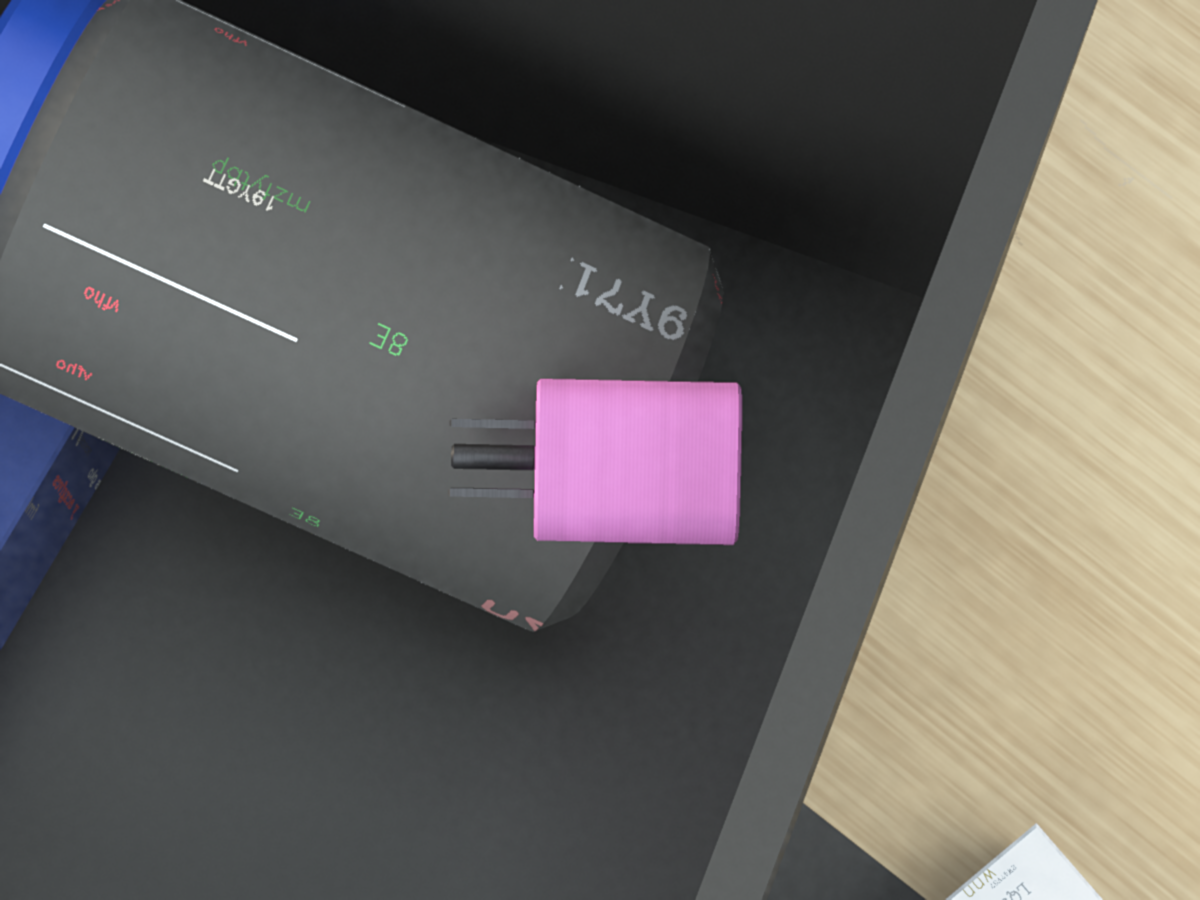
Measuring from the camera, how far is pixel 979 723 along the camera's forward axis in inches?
24.94

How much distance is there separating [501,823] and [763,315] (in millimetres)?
131

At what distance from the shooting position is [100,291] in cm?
54.4

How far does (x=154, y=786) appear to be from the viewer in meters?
0.628

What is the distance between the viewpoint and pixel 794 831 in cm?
62.6

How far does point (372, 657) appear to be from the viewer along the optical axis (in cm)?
63.6

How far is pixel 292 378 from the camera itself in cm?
54.8

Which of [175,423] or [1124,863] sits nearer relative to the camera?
[175,423]

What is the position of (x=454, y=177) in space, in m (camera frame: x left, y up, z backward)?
(0.028, 0.053, -0.561)

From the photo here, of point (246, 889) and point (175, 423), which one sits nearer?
point (175, 423)

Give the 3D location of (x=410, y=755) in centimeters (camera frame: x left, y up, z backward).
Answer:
(4.2, -6.7, -62.9)

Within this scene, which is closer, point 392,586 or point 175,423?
point 175,423

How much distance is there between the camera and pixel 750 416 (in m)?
0.652

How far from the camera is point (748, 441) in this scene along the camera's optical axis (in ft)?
2.132

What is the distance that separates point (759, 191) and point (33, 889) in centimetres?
22.0

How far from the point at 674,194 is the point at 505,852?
0.508 feet

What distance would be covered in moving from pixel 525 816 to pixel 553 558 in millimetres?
87

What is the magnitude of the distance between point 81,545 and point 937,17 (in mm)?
235

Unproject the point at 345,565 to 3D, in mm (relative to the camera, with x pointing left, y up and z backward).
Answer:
(57, -26, -642)

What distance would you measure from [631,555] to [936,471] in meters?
0.072

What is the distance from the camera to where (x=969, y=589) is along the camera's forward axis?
64.3 cm
